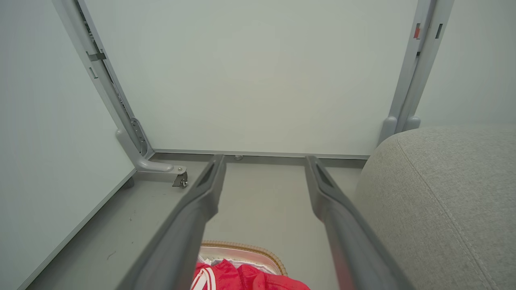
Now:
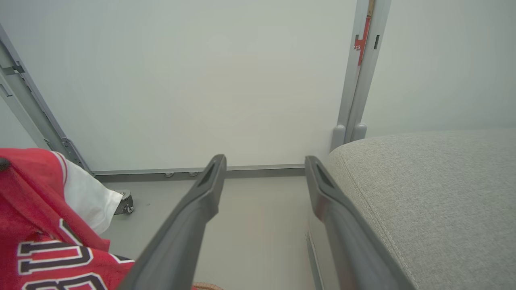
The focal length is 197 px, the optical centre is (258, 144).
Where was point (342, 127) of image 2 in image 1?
[394, 119]
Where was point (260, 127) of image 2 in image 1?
[307, 116]
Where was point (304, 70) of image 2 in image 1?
[358, 59]
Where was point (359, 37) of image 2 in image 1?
[420, 25]
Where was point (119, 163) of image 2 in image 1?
[176, 143]
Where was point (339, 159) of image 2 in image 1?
[395, 146]
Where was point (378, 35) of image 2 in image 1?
[441, 24]
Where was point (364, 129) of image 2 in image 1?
[418, 122]
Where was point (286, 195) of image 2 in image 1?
hidden
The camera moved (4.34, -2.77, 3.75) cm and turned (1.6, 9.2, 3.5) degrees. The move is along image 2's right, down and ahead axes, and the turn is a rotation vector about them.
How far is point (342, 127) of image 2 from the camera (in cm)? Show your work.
Match in image 1: (394, 119)
Lens distortion: small
With the camera's turn undone = (394, 119) rotated by (-1.6, -9.2, -3.5) degrees = (350, 120)
Disparity in x = 350 - 342 = 8 px, too small to triangulate
Depth ≈ 60.6 cm
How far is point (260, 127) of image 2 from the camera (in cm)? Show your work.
Match in image 1: (307, 116)
Lens distortion: small
With the camera's turn undone = (307, 116) rotated by (-1.6, -9.2, -3.5) degrees = (273, 120)
Disparity in x = 273 - 260 = 13 px
Pixels from centre = 273 - 258 = 15 px
Depth = (focal length · move right - pixels from centre · move ahead) / disparity = (197 · 4.34 - 15 · 3.75) / 13 = (854.98 - 56.25) / 13 = 798.73 / 13 = 61.4 cm
